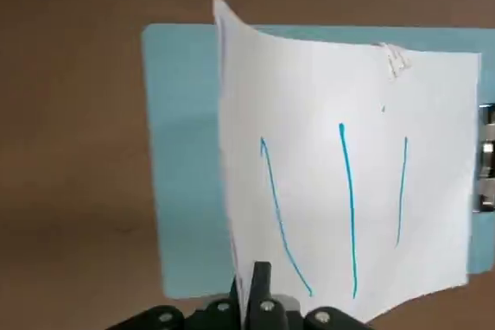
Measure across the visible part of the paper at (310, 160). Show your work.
Real size: about 22.3 cm
Edge pixels: (221, 155), (472, 171)
Size in pixels = sqrt((472 - 221)^2 + (171 - 155)^2) = 252 px
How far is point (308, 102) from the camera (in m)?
0.262
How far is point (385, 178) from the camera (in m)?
0.284
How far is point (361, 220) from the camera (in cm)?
29.0
